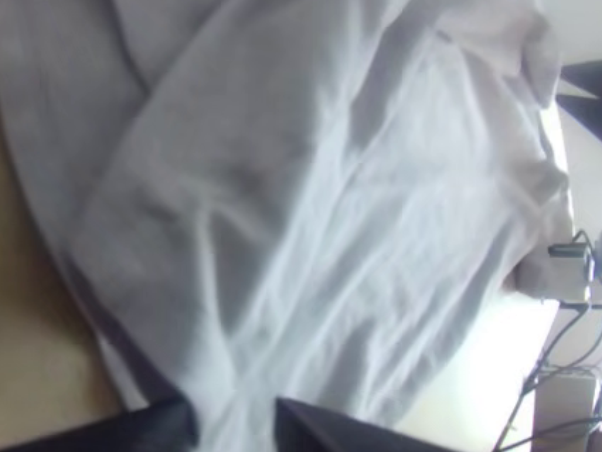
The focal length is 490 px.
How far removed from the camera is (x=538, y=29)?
38.3 cm

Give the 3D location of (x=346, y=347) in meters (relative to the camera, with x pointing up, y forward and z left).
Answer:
(-0.057, 0.227, -0.022)

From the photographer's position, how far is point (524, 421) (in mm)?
520

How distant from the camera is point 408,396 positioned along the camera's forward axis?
0.274 metres

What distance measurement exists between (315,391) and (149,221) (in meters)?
0.117

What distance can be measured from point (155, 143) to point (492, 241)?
33.4 cm

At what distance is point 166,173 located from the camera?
138 millimetres

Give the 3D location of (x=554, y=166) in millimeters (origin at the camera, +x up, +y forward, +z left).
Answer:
(67, 457, -263)

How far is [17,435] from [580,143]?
5.280ft

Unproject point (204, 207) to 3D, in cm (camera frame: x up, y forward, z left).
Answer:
(0.5, 13.9, 2.8)

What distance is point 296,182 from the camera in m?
0.153

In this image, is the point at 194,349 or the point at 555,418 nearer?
the point at 194,349

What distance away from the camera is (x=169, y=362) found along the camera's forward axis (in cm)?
11.7

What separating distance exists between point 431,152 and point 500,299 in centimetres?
18.5

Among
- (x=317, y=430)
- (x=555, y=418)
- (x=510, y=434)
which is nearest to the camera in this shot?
(x=317, y=430)

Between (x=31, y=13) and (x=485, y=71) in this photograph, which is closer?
(x=31, y=13)

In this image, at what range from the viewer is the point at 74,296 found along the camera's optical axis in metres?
0.128

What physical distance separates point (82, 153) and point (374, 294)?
0.164 m

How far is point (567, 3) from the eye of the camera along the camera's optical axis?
4.533 ft

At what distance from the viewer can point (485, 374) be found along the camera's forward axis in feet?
1.281

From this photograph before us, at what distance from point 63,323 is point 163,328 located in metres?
0.032

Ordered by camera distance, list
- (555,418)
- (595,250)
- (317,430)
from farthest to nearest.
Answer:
(555,418) → (595,250) → (317,430)

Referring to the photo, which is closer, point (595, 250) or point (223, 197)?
point (223, 197)
